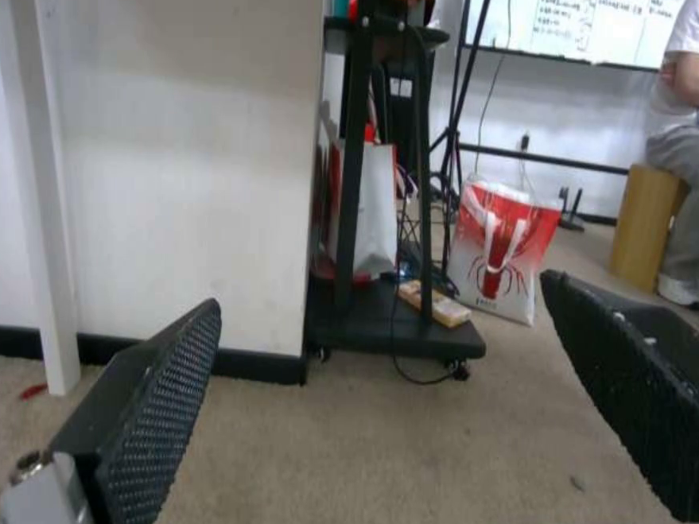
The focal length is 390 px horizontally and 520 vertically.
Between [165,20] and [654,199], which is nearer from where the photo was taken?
[165,20]

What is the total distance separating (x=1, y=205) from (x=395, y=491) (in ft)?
2.59

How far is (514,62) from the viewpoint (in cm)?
262.8

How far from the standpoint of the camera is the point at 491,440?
748mm

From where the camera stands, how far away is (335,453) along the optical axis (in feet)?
2.18

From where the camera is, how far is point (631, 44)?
2407 millimetres

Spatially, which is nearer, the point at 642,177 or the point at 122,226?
the point at 122,226

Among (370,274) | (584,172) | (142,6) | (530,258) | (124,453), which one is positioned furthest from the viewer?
(584,172)

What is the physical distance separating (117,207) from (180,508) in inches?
16.33

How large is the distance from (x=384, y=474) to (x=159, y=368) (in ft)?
2.03

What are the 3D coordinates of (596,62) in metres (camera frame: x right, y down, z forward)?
(1.546, -0.940, 2.431)

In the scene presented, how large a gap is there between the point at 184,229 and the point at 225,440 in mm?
296

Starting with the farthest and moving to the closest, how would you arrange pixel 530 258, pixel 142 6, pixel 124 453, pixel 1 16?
1. pixel 530 258
2. pixel 142 6
3. pixel 1 16
4. pixel 124 453

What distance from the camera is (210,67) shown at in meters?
0.66

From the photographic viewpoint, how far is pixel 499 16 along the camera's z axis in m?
2.31

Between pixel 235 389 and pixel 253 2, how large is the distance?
53.1 centimetres

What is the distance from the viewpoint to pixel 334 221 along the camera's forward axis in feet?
3.27

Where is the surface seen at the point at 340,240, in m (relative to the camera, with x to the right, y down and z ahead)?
(-0.020, -0.035, 0.866)

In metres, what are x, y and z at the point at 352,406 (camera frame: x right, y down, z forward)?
(0.006, 0.218, 0.774)

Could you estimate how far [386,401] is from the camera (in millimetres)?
805

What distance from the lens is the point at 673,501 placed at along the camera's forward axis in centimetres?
7.4

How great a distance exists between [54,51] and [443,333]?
854mm

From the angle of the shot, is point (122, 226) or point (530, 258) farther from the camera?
point (530, 258)
